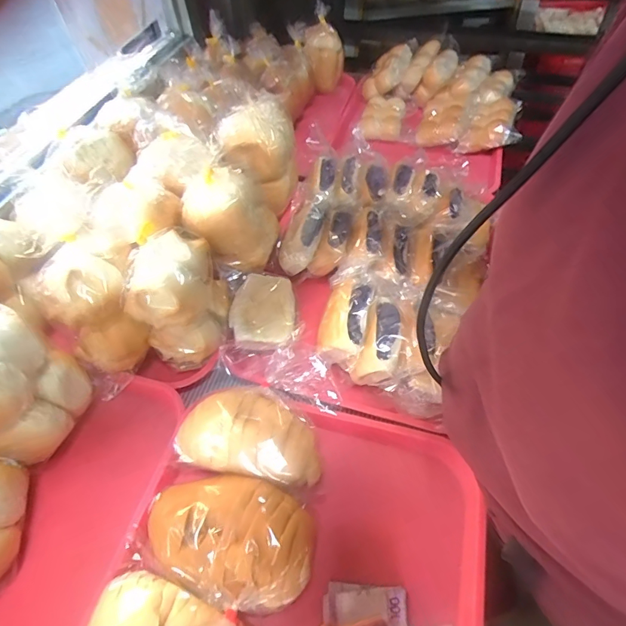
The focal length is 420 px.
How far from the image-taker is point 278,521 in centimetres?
34.2

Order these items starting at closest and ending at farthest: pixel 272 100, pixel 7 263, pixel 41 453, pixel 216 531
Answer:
pixel 216 531 → pixel 41 453 → pixel 7 263 → pixel 272 100

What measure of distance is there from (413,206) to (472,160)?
261mm

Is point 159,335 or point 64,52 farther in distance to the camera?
point 64,52

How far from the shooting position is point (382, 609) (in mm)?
338

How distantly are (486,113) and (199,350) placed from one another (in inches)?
25.31

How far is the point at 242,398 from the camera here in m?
0.41

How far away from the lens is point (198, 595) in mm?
325

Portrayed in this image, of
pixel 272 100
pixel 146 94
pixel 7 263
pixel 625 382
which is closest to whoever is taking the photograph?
pixel 625 382

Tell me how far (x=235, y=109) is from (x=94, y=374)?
37.8 cm

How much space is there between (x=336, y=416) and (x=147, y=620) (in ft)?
0.75

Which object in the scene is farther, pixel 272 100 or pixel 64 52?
pixel 64 52

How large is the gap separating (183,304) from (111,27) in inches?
21.00

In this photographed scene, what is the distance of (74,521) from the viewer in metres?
0.43

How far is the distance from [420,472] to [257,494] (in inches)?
6.31

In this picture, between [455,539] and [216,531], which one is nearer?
[216,531]

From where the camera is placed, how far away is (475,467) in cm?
29.3

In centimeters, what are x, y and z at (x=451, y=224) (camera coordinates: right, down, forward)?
(18.1, -11.5, 54.8)

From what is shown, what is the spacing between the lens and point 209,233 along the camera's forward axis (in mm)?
482

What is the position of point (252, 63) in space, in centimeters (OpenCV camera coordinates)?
(-10.9, -45.5, 76.8)

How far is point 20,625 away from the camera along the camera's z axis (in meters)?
0.36

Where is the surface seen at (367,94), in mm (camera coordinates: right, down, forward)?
(108, -433, 835)

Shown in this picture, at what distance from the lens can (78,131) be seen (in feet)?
1.84
